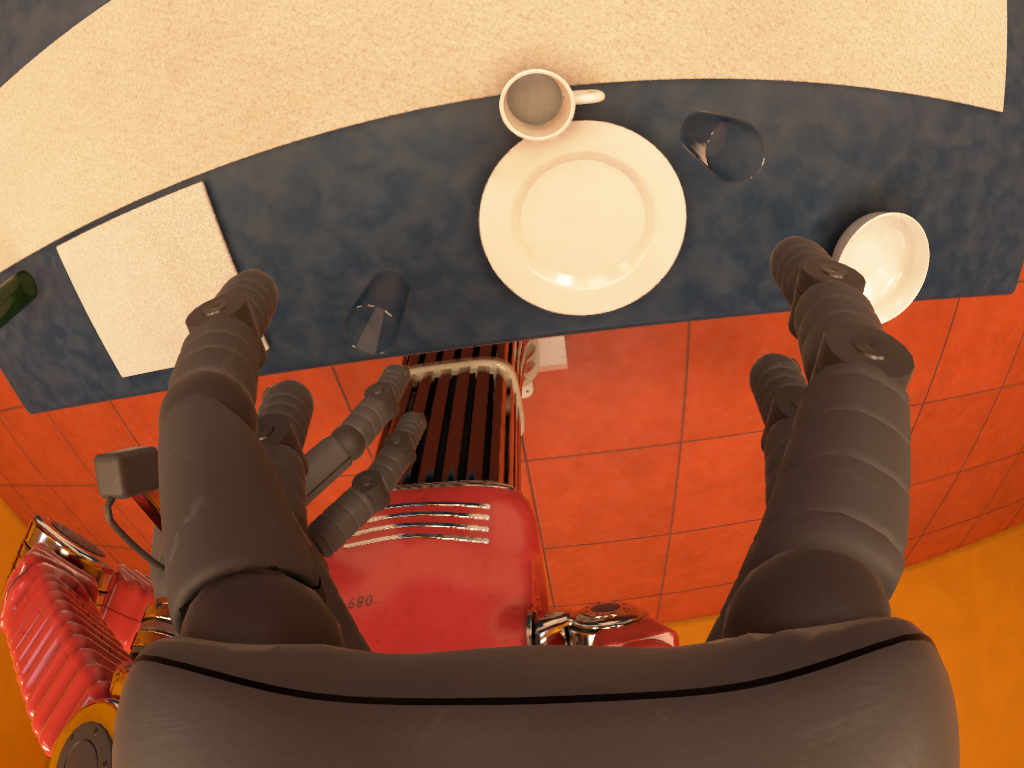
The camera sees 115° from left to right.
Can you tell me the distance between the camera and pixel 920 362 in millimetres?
1632

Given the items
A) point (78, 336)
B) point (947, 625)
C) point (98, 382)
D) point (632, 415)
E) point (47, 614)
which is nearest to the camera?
point (47, 614)

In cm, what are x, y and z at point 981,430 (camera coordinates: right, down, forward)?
(247.1, 24.5, 187.6)

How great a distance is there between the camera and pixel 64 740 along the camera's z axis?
0.108 metres

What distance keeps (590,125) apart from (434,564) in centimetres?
55.9

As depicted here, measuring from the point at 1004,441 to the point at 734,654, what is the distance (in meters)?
3.391

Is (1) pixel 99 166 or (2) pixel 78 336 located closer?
(1) pixel 99 166

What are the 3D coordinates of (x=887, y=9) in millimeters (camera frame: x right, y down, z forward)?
(482, -481, 401)

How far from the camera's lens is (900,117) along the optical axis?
1.616 feet

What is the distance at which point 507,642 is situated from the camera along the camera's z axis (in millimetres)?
524

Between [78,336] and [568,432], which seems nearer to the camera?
[78,336]

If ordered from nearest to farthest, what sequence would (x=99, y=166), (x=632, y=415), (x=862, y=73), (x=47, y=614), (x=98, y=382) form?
(x=47, y=614) → (x=862, y=73) → (x=99, y=166) → (x=98, y=382) → (x=632, y=415)

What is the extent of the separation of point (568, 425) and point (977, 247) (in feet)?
4.670

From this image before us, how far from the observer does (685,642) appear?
2696 mm

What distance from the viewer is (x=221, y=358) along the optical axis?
85mm

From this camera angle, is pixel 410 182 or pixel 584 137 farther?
pixel 410 182

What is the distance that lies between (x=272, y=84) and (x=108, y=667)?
0.609 meters

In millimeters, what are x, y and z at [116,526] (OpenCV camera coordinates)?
(-150, 54, 148)

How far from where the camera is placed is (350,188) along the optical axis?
59.2cm

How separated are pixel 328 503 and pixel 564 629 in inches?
72.19

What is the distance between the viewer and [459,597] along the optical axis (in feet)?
1.887

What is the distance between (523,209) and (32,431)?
3.044 metres

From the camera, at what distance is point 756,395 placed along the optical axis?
0.135 meters
